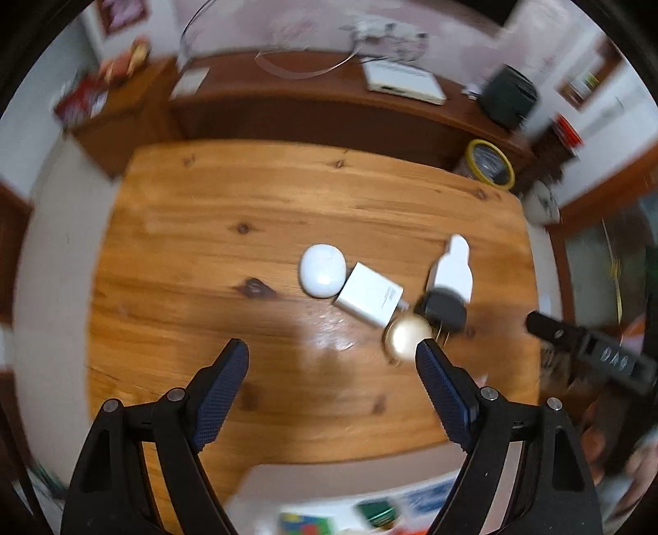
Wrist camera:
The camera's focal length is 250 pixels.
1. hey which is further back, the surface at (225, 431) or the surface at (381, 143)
surface at (381, 143)
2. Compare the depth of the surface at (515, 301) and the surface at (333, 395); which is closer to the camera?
surface at (333, 395)
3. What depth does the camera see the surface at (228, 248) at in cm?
25.7
